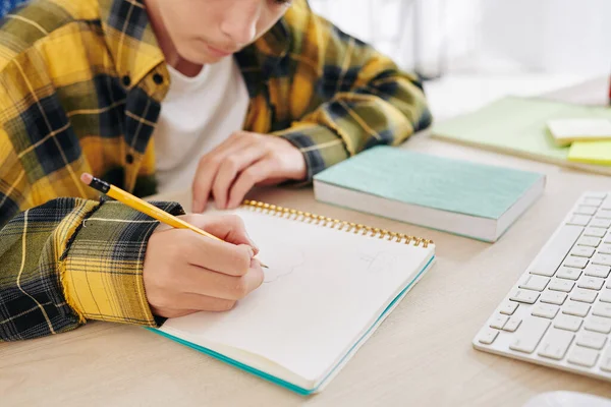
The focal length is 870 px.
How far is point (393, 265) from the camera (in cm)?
77.5
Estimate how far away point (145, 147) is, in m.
1.097
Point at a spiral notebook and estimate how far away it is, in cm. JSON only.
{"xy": [309, 297], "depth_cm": 73.7}
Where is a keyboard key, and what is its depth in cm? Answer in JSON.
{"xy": [556, 250], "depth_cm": 78.1}
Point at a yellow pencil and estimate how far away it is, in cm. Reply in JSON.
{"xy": [144, 206], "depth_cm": 73.7}
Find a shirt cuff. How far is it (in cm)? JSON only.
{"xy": [111, 265], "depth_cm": 73.7}
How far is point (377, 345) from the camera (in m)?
0.690
